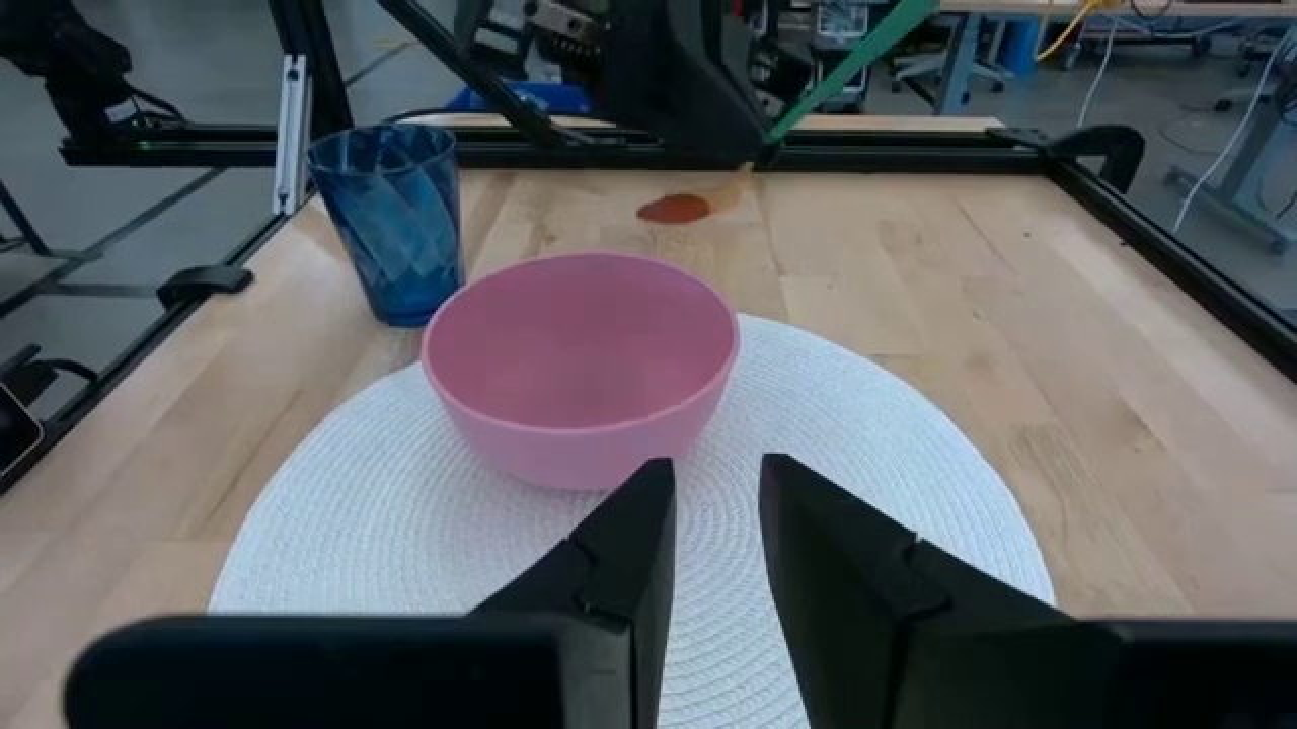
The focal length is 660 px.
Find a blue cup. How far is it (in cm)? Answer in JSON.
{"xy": [416, 274], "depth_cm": 42.3}
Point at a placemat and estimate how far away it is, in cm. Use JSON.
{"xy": [390, 529], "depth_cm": 30.7}
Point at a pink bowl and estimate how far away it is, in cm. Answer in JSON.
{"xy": [582, 345], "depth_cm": 38.8}
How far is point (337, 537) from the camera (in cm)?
30.3
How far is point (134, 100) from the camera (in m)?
0.676
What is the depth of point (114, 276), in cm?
215.1
